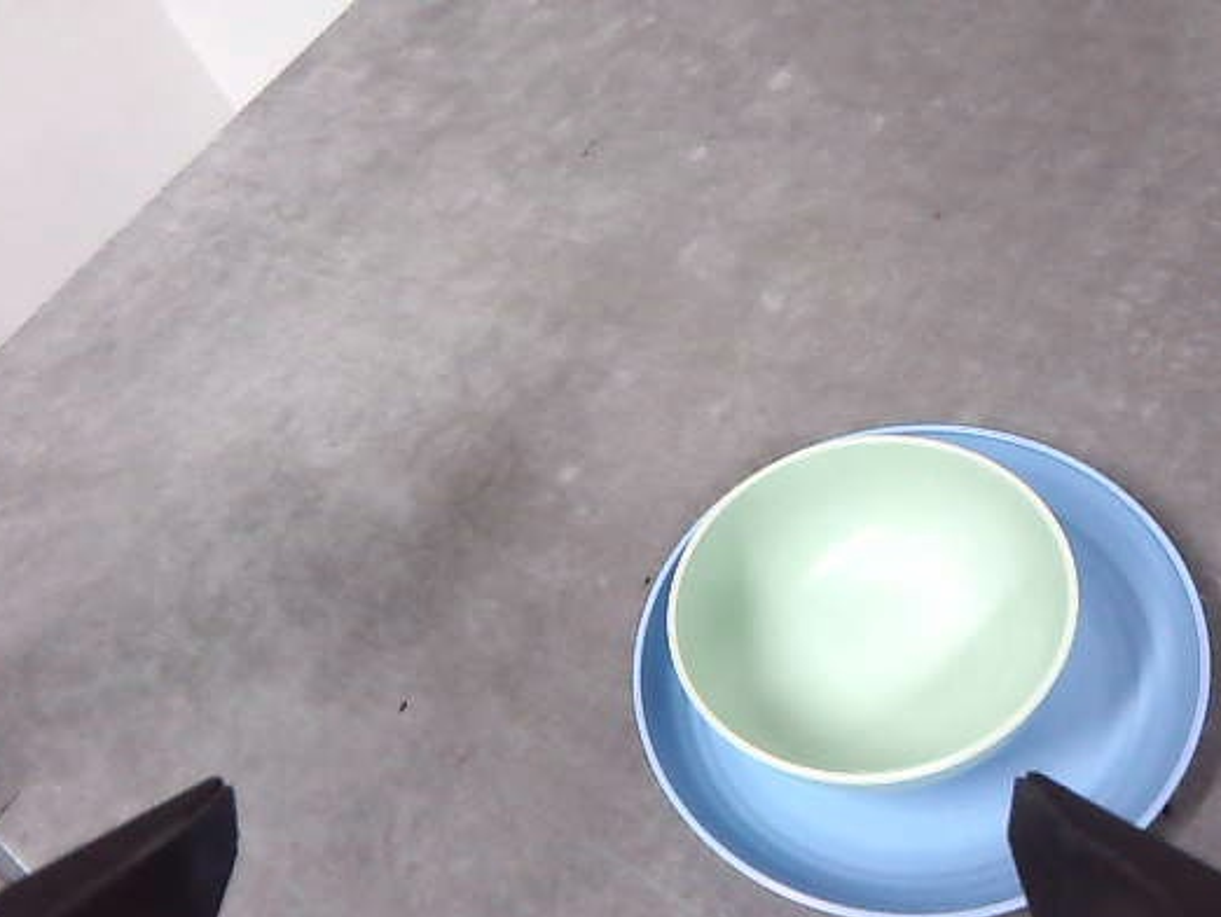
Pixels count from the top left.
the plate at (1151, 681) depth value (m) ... 0.368
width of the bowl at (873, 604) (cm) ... 14.0
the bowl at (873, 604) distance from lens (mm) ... 425
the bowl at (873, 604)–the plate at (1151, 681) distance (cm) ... 10.3
